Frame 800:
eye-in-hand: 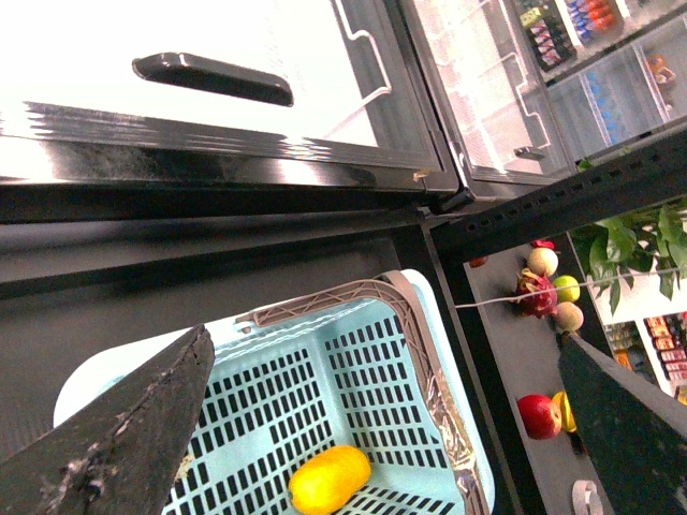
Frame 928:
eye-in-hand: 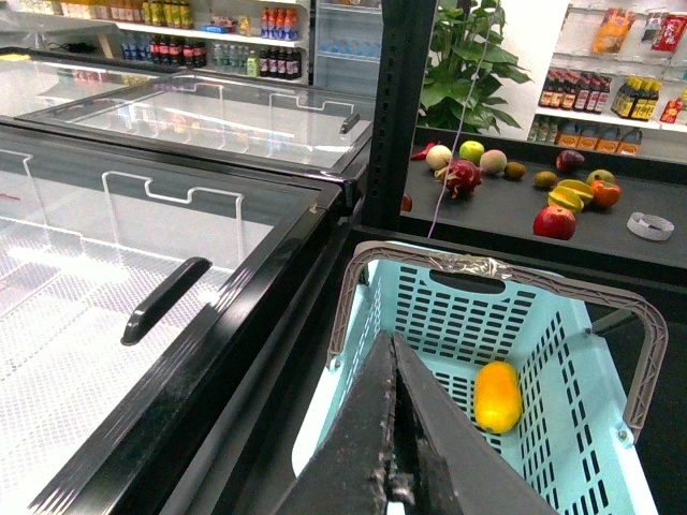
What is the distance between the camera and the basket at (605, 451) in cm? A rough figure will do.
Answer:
Approx. 39 centimeters
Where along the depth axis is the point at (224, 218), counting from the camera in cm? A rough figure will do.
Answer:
Approx. 93 centimeters
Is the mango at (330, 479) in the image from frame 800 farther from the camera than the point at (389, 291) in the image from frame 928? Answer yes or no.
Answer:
No
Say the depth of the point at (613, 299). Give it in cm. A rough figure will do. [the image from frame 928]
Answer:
Approx. 37 centimeters
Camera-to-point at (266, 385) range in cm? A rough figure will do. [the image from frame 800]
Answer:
Approx. 55 centimeters
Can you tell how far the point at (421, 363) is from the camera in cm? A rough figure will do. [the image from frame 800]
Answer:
Approx. 28 centimeters
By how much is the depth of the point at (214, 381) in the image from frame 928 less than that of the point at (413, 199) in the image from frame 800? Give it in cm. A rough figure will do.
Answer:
23 centimeters
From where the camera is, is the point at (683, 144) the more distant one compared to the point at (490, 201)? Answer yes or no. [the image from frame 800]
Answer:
No
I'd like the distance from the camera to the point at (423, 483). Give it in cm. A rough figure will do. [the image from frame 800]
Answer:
Approx. 52 centimeters
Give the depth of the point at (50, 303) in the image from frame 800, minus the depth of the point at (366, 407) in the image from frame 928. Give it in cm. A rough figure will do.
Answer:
33 centimeters
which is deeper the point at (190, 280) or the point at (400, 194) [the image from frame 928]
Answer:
The point at (400, 194)
